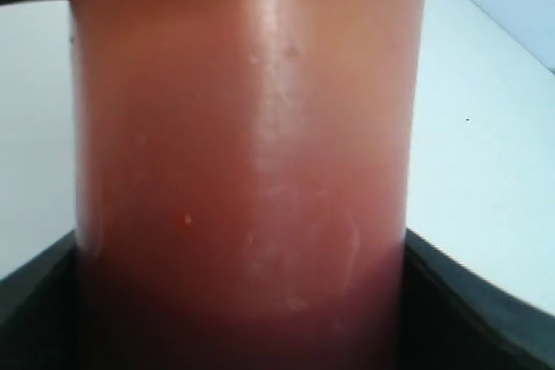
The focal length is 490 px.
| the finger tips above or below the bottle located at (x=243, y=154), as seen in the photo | below |
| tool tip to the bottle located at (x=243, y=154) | 5.8 cm |
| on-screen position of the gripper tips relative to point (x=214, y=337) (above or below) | above |
